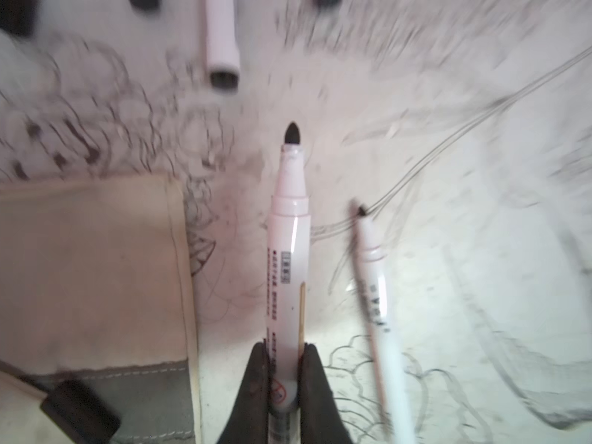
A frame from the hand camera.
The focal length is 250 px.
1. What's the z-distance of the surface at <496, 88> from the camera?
about 0.127 metres
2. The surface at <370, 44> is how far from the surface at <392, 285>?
about 0.112 metres
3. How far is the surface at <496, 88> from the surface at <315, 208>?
about 0.105 metres
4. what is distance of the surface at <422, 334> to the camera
about 0.139 metres
